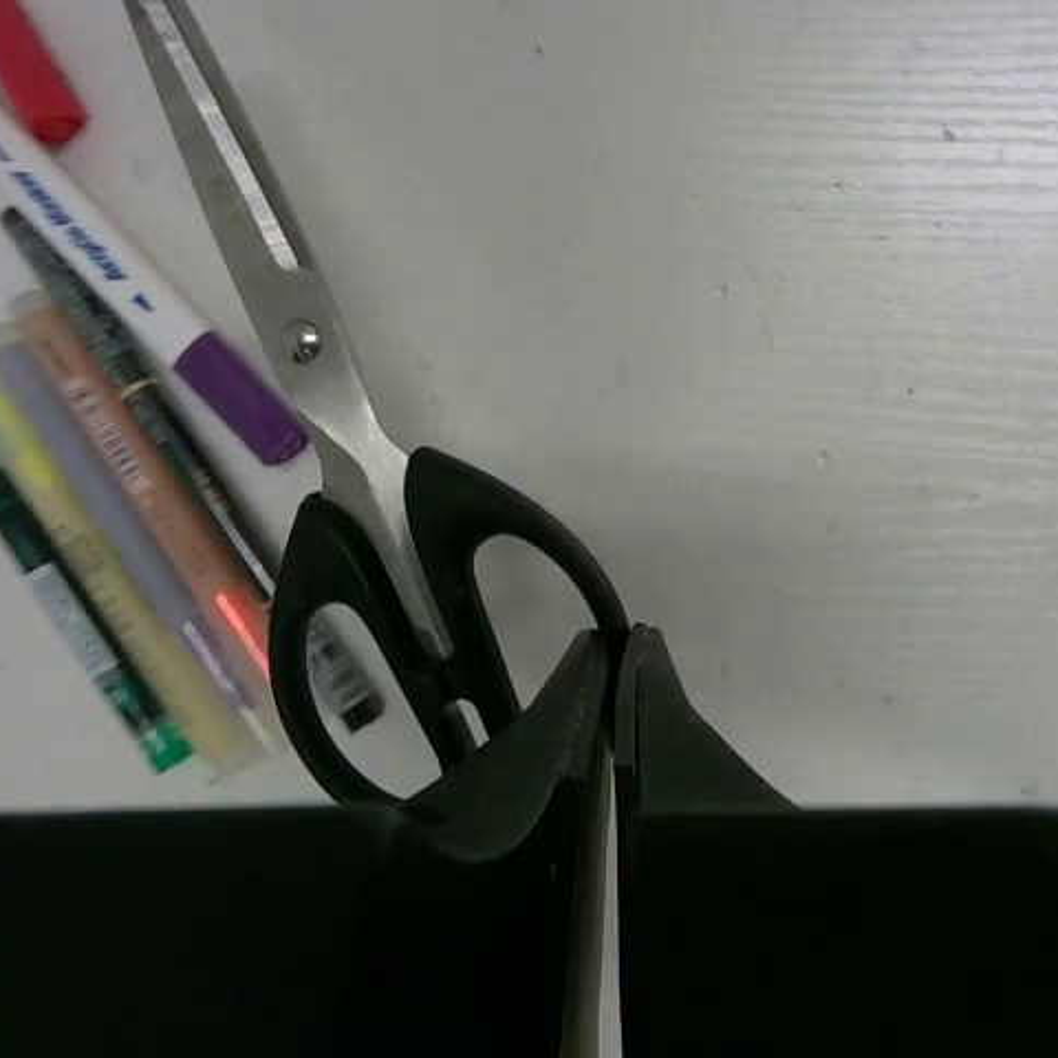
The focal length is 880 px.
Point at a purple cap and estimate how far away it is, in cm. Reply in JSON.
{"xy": [217, 373], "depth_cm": 18.8}
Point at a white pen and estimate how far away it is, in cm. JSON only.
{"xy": [177, 336], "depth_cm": 18.8}
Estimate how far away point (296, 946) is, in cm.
3.0
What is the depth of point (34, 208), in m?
0.188
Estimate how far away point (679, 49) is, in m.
0.166
